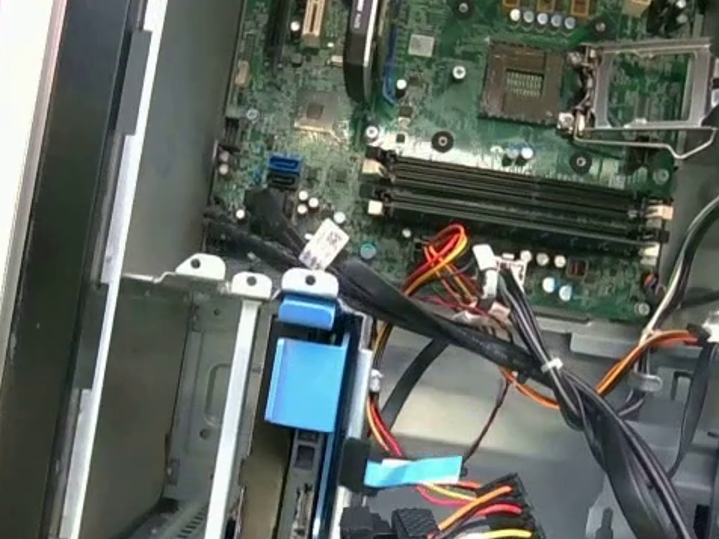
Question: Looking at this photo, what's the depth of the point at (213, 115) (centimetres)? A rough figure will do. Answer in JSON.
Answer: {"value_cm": 32}

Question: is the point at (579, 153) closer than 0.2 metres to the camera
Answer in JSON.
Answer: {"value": false}

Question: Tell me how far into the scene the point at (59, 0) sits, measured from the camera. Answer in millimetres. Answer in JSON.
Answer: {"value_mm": 361}

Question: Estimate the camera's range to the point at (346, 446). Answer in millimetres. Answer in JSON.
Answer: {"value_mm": 166}

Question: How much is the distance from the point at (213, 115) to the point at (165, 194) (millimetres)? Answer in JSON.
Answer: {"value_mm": 80}

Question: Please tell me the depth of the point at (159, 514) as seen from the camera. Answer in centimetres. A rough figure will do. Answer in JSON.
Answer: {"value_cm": 30}

